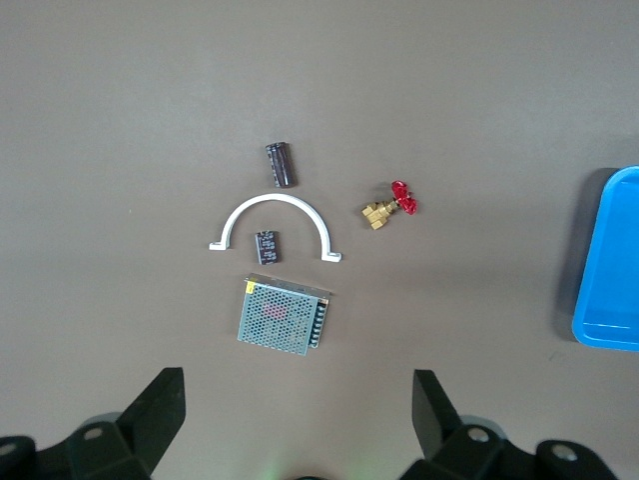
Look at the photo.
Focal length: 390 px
- In the wrist camera image, what side-to-side and up-down translation aligns the tool tip with the dark cylindrical capacitor? In centimetres, please. Answer in JSON. Use signs: + is right and up.
- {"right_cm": -5.4, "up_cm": 16.0}
- Compute the lateral displacement of the white bracket from the center of the fingertips. In centimetres, please. Answer in JSON. Count right as positive.
- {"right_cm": 2.0}
- Tell me how much farther the gripper must advance to line up with the white bracket. In centimetres, please. Answer in JSON.
- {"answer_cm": 41.4}
